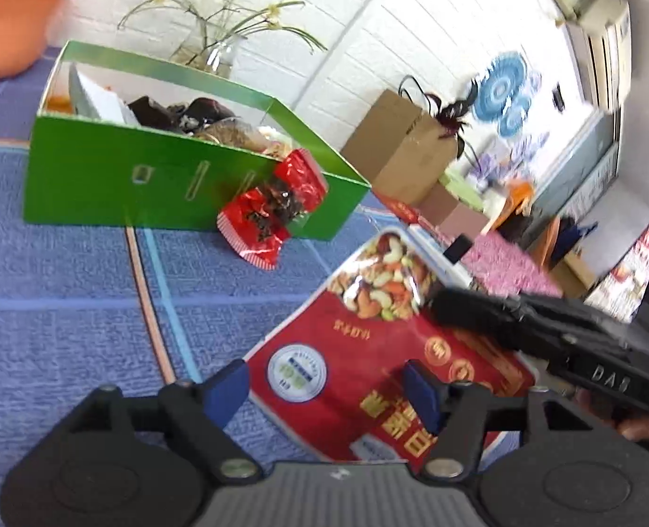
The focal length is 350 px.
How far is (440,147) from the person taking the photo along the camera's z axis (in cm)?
88.4

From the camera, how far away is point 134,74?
0.949 feet

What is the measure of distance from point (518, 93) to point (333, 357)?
1.411 m

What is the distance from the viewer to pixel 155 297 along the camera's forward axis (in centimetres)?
17.7

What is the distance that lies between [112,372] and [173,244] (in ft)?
0.343

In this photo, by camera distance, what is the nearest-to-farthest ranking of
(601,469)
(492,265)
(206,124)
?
(601,469)
(206,124)
(492,265)

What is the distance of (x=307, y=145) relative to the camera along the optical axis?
14.82 inches

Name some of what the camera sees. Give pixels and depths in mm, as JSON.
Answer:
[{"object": "blue cloth", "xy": [49, 297], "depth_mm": 133}]

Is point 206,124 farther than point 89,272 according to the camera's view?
Yes

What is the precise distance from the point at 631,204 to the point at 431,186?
121.96 inches

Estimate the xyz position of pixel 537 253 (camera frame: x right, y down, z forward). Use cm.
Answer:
(166.5, -9.3, 240.0)

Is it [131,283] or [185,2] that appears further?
[185,2]

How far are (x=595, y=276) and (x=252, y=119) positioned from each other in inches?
111.63

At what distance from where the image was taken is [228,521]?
41mm

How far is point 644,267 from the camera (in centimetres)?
167.5

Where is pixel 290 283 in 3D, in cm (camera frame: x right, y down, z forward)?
(-2.5, 1.4, 26.0)

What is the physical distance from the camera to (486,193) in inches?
60.84

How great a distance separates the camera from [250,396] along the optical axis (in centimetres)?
16.1
